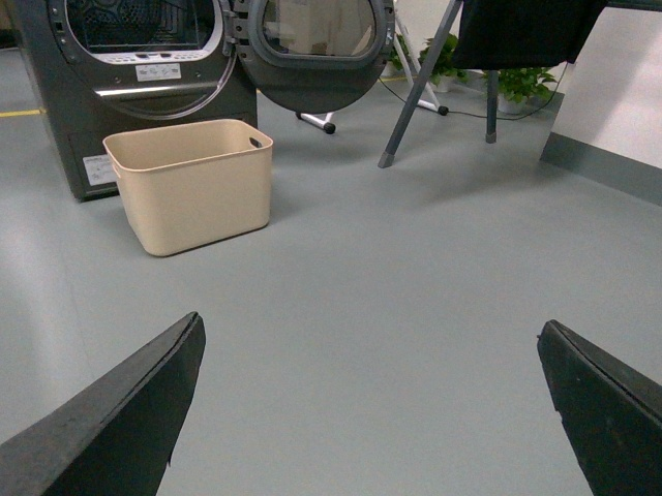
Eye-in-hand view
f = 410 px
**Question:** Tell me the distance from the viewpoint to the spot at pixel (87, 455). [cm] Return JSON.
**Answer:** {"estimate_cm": 6.0}

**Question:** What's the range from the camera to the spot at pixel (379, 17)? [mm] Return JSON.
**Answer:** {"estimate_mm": 1345}

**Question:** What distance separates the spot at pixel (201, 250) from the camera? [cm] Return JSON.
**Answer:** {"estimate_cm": 104.7}

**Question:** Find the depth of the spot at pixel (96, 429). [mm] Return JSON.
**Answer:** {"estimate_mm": 63}

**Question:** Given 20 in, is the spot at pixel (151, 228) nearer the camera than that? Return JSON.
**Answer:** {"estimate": false}

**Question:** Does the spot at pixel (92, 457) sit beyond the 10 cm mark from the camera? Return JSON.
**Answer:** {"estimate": false}

